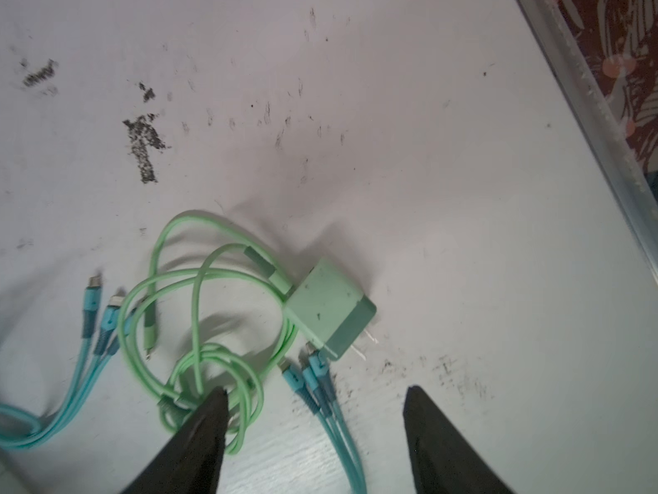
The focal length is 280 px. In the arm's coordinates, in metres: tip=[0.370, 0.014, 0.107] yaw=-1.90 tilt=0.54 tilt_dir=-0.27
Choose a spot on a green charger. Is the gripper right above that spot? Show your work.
Green charger: at (329, 307)
Going straight down, the gripper lands at: (319, 341)
Gap right in the picture ≈ 0.005 m
Gap up in the picture ≈ 0.019 m
Picture right, in the arm's axes = (cos(yaw), sin(yaw)) = (cos(-1.90), sin(-1.90)) = (-0.323, -0.946)
Picture up, in the arm's axes = (-sin(yaw), cos(yaw)) = (0.946, -0.323)
Move = gap right · picture right + gap up · picture up = 0.005 · (-0.323, -0.946) + 0.019 · (0.946, -0.323) = (0.016, -0.011) m
Goal = tip + move = (0.370, 0.014) + (0.016, -0.011) = (0.386, 0.003) m
Length of the move = √(0.016² + (-0.011)²) = 0.019 m
Lined up (within 0.02 m)? 0.019 < 0.02, so yes
